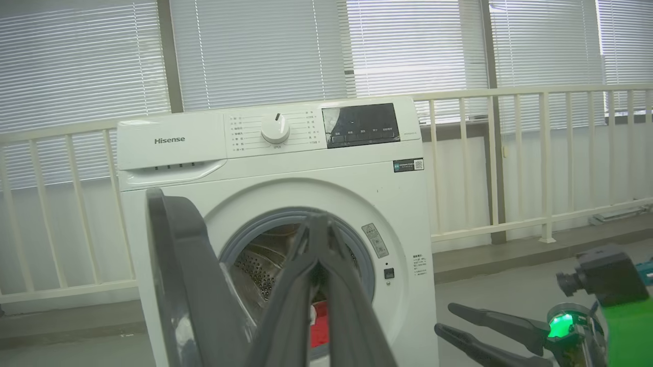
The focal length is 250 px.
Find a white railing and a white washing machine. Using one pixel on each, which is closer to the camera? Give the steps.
White railing: at (96, 287), depth ~ 123.6 cm
White washing machine: at (268, 163), depth ~ 46.7 cm
Compare the depths: 46.7 < 123.6
Closer: white washing machine
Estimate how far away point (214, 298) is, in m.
0.138
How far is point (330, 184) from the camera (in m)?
0.488
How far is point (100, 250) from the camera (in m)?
1.232
